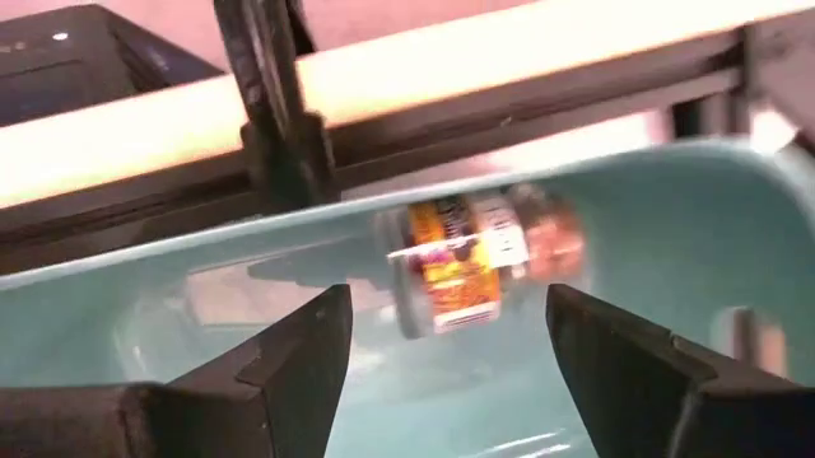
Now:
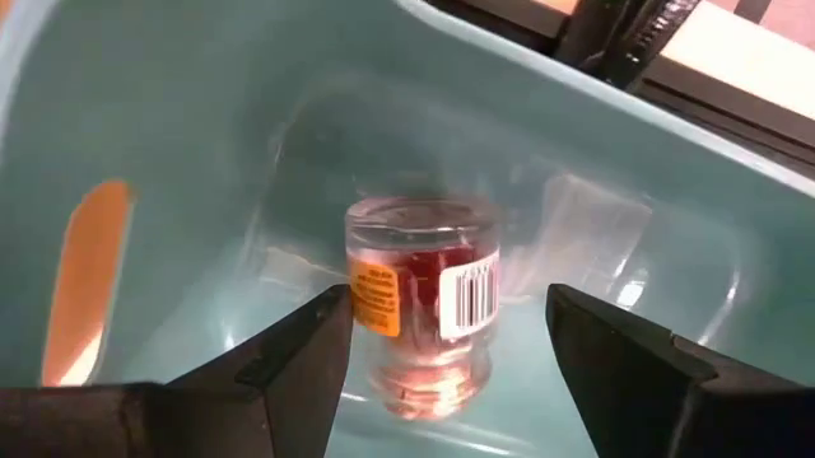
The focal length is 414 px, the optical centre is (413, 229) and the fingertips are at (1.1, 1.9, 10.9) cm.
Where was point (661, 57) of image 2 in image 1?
[333, 128]
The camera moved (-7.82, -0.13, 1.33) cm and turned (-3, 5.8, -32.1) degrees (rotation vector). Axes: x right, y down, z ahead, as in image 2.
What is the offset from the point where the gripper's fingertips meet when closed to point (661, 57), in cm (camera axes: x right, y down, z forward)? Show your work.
In image 1: (333, 128)
Lens distortion: small
With the camera's turn undone = (333, 128) rotated by (3, -5.8, 32.1) degrees = (364, 64)
Disparity in x = 364 - 661 = -297 px
Pixels from centre = 364 - 413 = -49 px
Depth = (focal length * move right - pixels from centre * move ahead) / disparity = (414 * (-7.82) - (-49) * 1.33) / (-297) = (-3237.48 - (-65.17)) / (-297) = -3172.31 / (-297) = 10.7 cm
Right of the camera = (x - centre x) * depth / focal length = (661 - 413) * 10.7 / 414 = 6.4 cm
Down from the camera = (y - centre y) * depth / focal length = (57 - 229) * 10.7 / 414 = -4.4 cm
From the fingertips = (right, down, depth) - fingertips = (6.4, -4.4, 10.7) - (1.1, 1.9, 10.9) = (5.3, -6.3, -0.2) cm
Between the fingers? no
